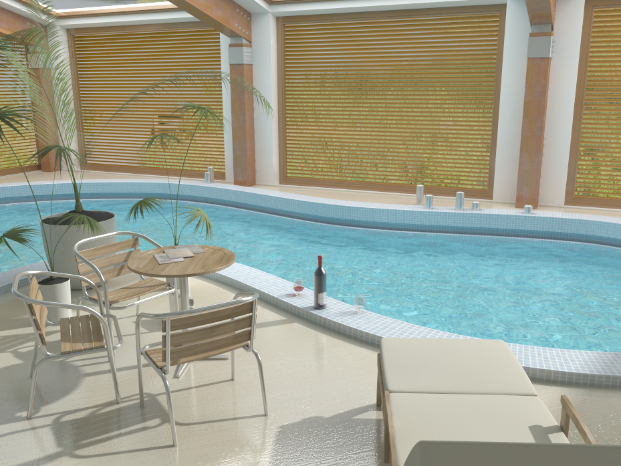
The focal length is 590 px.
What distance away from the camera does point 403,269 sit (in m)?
6.89

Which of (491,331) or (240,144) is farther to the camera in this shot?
(240,144)

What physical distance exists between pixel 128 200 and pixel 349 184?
4.15 meters

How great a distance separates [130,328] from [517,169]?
671 centimetres

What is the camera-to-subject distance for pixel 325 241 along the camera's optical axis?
814 cm

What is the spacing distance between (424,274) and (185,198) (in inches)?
228

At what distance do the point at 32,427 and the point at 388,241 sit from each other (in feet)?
18.3

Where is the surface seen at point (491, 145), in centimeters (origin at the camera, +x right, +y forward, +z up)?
(290, 948, 140)

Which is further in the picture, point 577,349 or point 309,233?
point 309,233

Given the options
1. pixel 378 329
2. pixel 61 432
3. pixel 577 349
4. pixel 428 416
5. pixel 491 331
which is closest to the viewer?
pixel 428 416

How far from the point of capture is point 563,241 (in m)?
8.07

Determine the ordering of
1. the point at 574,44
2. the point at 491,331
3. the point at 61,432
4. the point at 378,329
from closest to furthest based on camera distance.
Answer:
1. the point at 61,432
2. the point at 378,329
3. the point at 491,331
4. the point at 574,44

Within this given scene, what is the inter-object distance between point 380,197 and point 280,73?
9.80 ft

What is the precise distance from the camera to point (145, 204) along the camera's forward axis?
5.29 m

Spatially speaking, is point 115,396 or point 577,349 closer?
point 115,396

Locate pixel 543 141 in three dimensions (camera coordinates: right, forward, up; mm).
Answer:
(3517, 8929, 1380)

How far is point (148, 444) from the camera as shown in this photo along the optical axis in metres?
3.11

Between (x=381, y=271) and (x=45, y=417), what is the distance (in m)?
4.22

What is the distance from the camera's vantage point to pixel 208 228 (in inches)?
206

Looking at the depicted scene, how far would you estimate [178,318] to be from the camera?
3.04m

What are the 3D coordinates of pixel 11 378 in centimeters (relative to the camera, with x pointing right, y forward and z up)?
(-193, 383, -94)

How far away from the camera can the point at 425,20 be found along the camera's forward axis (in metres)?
9.72

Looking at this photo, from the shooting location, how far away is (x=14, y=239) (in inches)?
176
